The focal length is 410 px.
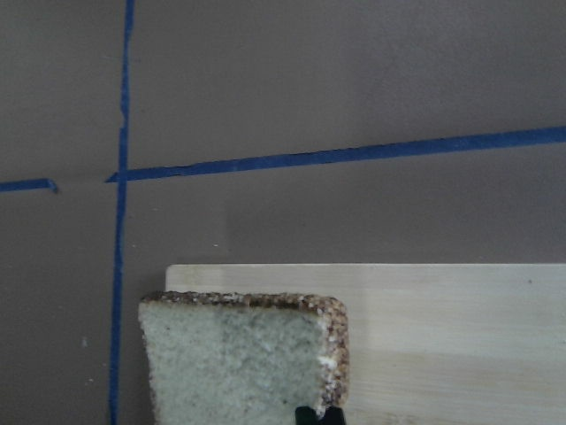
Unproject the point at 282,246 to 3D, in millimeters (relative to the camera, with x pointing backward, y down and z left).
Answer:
(-299, 26, 1)

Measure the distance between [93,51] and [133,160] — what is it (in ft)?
0.413

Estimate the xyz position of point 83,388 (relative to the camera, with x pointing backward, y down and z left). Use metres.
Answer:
(-0.355, 0.154, 0.174)

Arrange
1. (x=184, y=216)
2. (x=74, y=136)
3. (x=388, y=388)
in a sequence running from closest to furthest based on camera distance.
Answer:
(x=388, y=388)
(x=184, y=216)
(x=74, y=136)

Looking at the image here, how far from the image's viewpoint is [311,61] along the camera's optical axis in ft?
1.020

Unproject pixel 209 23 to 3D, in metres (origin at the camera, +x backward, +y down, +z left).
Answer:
(-0.351, -0.161, 0.064)

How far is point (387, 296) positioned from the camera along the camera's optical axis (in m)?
0.261

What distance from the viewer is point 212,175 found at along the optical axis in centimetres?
33.0

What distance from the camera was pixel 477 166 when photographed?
0.262 meters

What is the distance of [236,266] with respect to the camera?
0.305 m

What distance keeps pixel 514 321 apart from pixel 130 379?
290mm

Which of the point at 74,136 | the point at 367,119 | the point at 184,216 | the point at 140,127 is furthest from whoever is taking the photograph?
the point at 74,136

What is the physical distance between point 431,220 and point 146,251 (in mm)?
228

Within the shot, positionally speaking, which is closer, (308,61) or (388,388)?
(388,388)

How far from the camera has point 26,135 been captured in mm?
414

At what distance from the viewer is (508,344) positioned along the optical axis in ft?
0.767

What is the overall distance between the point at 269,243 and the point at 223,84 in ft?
0.454

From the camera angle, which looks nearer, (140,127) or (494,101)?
(494,101)

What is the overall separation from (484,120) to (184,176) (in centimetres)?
22.7

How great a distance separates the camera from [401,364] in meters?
0.252

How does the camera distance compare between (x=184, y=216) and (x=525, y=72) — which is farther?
(x=184, y=216)

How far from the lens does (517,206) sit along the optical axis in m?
0.250

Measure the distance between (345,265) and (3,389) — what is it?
1.163 feet
